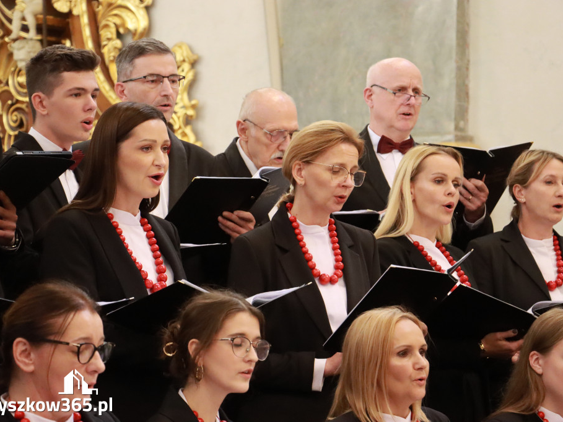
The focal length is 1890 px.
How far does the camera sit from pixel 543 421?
657 cm

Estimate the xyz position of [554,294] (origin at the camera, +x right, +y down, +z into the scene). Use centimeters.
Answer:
(113, 35, 782)

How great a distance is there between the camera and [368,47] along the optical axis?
11.7 meters

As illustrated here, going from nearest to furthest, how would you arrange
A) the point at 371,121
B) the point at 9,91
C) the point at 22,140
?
the point at 22,140, the point at 371,121, the point at 9,91

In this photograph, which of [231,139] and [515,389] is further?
[231,139]

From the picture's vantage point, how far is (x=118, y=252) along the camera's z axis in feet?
19.5

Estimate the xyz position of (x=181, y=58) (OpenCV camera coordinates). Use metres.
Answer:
(-0.67, -1.03, 12.75)

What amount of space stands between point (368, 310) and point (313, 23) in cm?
622

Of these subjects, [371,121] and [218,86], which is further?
[218,86]

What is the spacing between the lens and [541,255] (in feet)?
26.4

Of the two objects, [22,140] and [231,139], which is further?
[231,139]

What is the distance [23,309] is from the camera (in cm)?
495

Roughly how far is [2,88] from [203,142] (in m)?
1.80

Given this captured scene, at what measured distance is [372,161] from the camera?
9.06 metres

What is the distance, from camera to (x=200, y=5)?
1280cm

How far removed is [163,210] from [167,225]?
152 centimetres

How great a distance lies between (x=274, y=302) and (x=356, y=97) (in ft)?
18.8

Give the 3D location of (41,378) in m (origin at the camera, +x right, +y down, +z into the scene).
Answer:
(-0.61, 0.43, 4.84)

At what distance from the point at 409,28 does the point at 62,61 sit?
13.7 ft

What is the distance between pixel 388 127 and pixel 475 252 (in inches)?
71.5

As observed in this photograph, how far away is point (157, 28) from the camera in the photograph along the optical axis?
12943mm

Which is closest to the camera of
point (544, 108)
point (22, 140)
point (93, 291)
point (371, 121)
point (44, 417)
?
point (44, 417)

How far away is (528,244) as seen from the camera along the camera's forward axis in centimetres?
808
